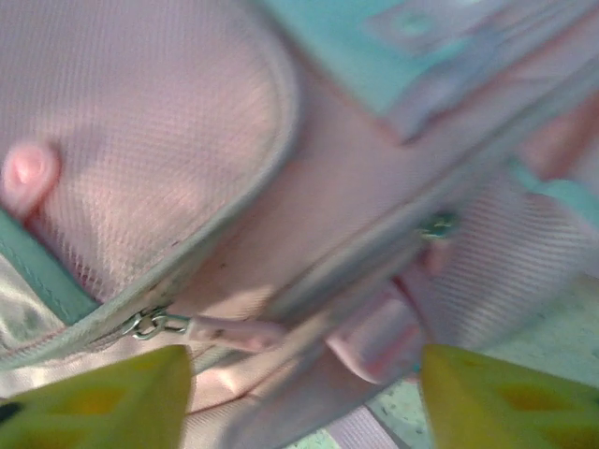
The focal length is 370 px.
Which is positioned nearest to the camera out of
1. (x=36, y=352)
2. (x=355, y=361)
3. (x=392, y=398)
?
(x=36, y=352)

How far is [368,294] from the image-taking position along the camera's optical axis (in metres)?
0.125

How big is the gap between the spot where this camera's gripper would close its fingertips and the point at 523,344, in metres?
0.172

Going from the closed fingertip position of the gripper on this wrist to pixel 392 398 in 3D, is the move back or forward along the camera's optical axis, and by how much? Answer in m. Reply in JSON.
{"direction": "forward", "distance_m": 0.109}

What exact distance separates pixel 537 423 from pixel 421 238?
0.072m

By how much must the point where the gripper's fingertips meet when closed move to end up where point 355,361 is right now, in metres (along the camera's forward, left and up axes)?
(0.026, -0.016, -0.009)

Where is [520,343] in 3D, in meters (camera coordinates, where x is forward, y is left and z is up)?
(0.207, -0.125, -0.066)

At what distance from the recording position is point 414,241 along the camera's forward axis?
0.124 metres

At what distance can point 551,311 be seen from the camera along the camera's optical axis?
0.690 feet

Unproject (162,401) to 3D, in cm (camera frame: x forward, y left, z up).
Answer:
(7.5, 2.9, -3.6)

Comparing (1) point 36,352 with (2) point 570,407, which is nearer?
(2) point 570,407

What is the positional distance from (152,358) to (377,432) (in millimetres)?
161

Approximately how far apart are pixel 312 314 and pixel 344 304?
1.2cm

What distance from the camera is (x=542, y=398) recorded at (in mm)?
69

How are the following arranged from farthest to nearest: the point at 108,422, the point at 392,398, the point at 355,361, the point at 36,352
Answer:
the point at 392,398 > the point at 355,361 > the point at 36,352 > the point at 108,422

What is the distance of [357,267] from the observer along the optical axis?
0.119 meters

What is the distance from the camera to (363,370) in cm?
11.8

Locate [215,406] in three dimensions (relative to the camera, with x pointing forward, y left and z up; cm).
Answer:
(12.6, 2.9, -6.2)

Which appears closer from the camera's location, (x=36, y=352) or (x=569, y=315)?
(x=36, y=352)

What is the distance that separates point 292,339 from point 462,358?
2.24 inches

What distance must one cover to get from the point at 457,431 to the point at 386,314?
0.167ft

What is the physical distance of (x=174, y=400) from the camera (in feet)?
0.268

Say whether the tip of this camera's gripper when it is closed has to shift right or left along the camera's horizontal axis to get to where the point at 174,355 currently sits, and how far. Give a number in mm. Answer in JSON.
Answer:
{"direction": "left", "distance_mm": 30}

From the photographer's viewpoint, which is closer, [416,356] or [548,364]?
[416,356]

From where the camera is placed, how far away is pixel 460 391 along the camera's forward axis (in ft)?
0.231

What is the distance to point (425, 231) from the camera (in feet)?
0.407
